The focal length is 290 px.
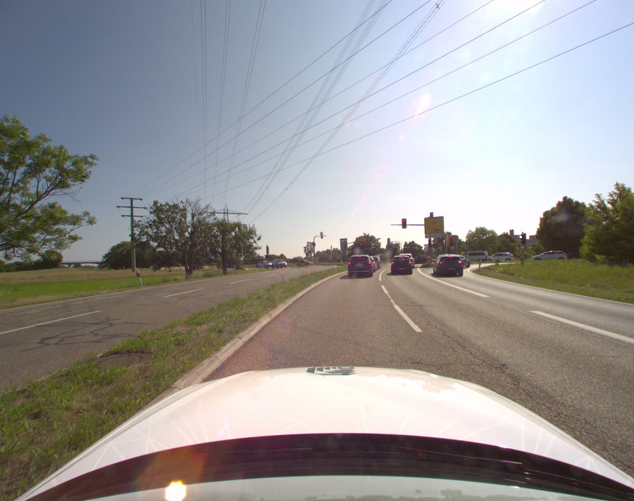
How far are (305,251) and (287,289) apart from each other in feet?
128

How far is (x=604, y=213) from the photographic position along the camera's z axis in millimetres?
24081

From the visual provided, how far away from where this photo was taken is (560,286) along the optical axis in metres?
12.8

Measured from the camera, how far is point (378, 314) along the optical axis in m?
7.46

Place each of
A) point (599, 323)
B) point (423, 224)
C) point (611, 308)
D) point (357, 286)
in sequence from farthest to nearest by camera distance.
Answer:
1. point (423, 224)
2. point (357, 286)
3. point (611, 308)
4. point (599, 323)

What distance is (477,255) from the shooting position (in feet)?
145

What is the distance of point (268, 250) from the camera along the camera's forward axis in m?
42.0

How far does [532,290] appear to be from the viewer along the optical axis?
1144cm

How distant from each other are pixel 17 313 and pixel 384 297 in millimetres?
11184

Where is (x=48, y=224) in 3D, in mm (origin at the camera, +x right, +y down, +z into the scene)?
(-12166, -1133, 13763)

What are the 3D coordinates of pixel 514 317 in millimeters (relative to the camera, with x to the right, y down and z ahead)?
(4653, 1562, 6728)

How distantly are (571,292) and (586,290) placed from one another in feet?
2.36

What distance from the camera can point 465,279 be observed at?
56.4ft

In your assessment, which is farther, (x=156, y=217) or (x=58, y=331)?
(x=156, y=217)

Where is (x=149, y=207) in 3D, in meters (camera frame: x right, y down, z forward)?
(-13.23, -3.38, 23.79)

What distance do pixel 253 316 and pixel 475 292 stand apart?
8.89 meters

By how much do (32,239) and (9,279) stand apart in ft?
183

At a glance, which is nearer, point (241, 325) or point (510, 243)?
point (241, 325)

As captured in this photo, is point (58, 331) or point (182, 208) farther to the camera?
point (182, 208)

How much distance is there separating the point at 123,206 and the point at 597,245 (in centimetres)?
7719

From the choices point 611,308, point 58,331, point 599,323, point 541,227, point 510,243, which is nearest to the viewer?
point 599,323

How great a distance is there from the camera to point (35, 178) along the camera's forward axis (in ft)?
42.6

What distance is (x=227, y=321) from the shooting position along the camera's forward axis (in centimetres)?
623
